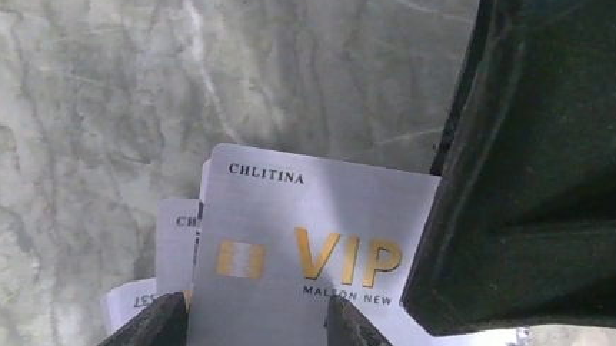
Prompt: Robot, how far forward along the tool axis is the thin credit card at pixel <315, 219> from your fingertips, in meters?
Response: 0.017 meters.

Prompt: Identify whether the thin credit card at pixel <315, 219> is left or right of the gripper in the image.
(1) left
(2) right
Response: (2) right

